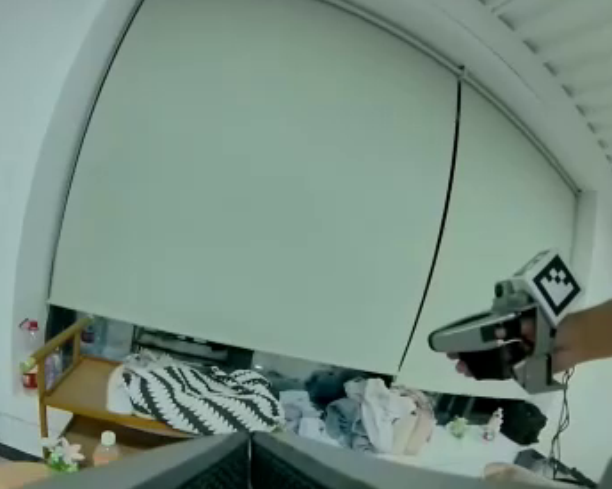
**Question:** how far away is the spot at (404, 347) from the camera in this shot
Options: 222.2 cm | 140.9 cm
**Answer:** 140.9 cm

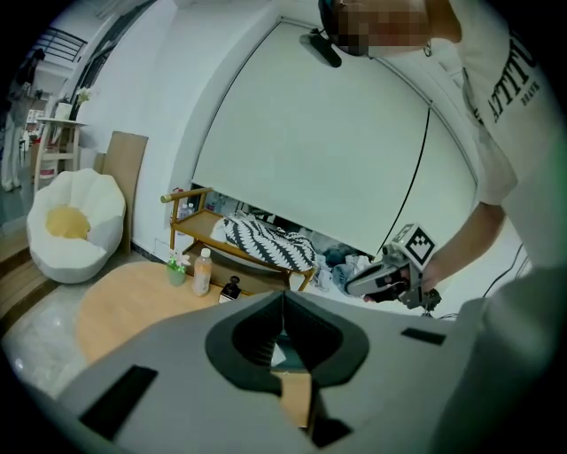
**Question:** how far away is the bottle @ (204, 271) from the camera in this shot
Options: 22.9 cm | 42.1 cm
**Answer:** 42.1 cm

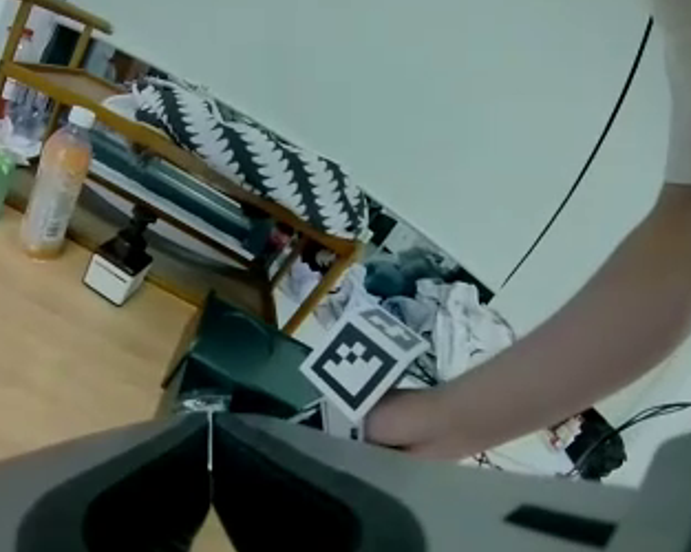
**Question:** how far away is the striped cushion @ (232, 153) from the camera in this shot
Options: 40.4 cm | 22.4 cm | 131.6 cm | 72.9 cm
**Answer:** 40.4 cm

